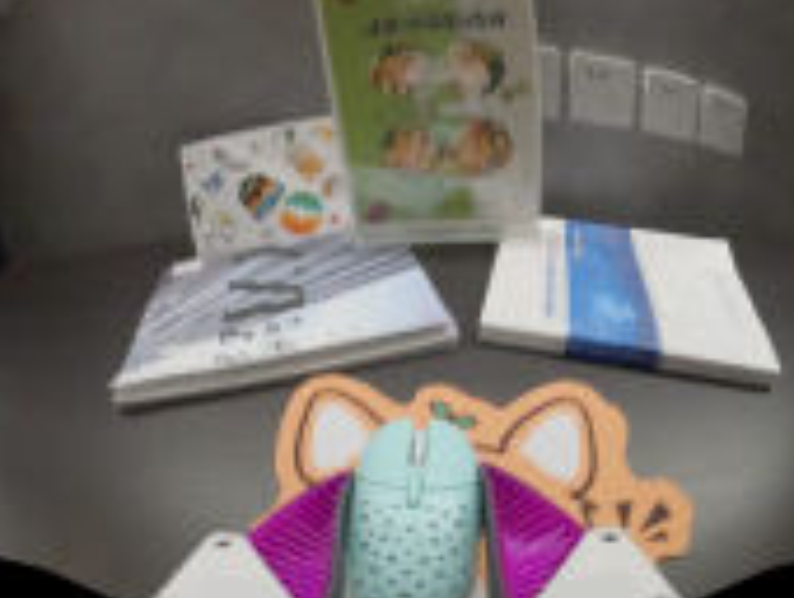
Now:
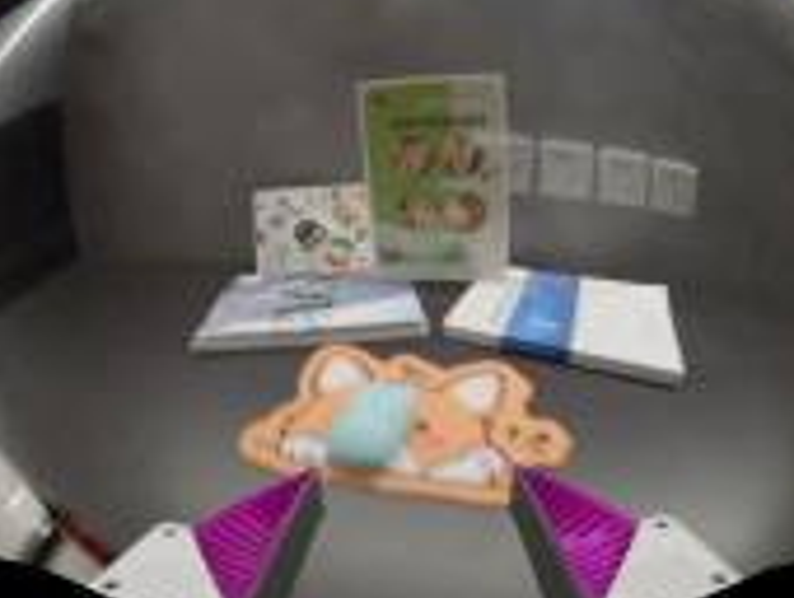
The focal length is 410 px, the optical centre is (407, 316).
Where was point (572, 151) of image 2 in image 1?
[608, 68]
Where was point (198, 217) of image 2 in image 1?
[120, 191]
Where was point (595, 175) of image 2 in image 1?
[638, 99]
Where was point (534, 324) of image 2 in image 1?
[604, 312]
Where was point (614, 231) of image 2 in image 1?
[658, 168]
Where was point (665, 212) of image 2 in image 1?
[714, 148]
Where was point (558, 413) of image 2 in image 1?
[660, 454]
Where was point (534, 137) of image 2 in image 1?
[562, 48]
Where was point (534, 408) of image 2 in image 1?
[636, 459]
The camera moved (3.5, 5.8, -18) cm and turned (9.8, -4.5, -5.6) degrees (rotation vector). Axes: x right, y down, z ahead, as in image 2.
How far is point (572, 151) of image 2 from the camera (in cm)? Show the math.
Match in image 1: (608, 68)
Lens distortion: too large to triangulate
Depth ~ 57.7 cm
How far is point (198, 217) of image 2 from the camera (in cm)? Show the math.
Match in image 1: (120, 191)
Lens distortion: too large to triangulate
Depth ~ 74.6 cm
